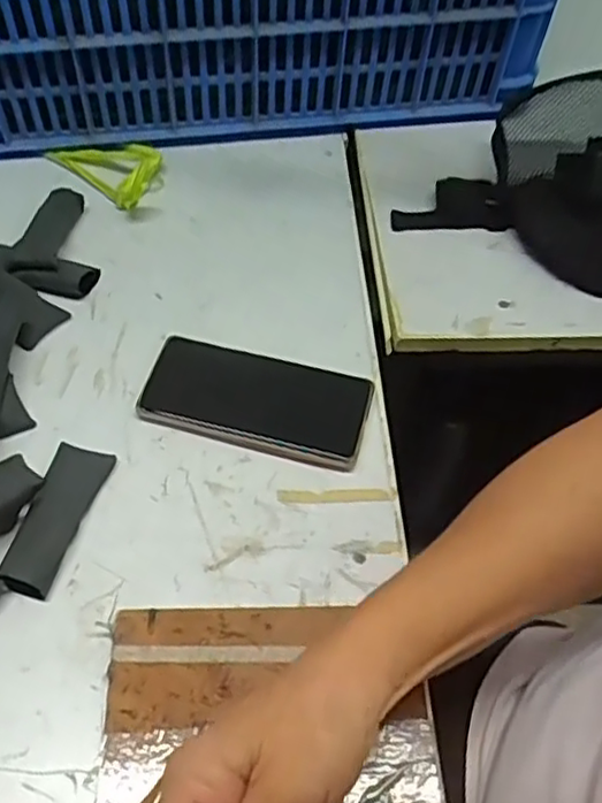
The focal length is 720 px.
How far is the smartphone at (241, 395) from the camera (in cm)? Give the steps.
Opposite edges: (150, 373), (363, 428)
Real span across the line of sight ≈ 15.9 cm
Span in the image = √((363 - 150)² + (428 - 373)²) = 220 px
Distance from the camera = focal length · real span / span in the image = 720 · 15.9 / 220 = 52.0 cm
